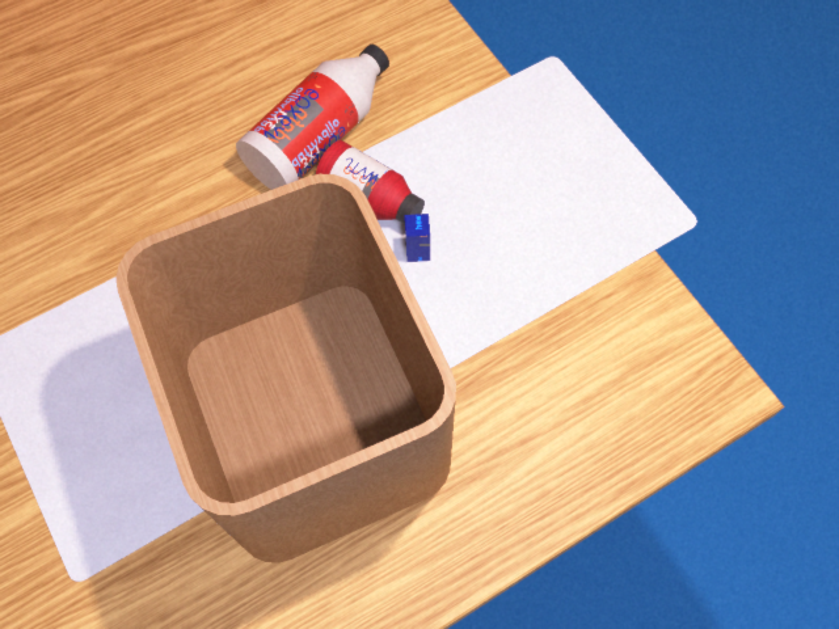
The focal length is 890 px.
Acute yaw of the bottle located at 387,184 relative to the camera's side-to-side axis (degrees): 35
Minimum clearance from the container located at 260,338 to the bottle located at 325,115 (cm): 9.9
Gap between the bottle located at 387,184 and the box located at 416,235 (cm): 0.5
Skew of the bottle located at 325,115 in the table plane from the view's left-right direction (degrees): 51
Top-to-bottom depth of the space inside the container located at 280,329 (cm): 17.8
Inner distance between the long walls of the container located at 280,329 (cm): 17.8
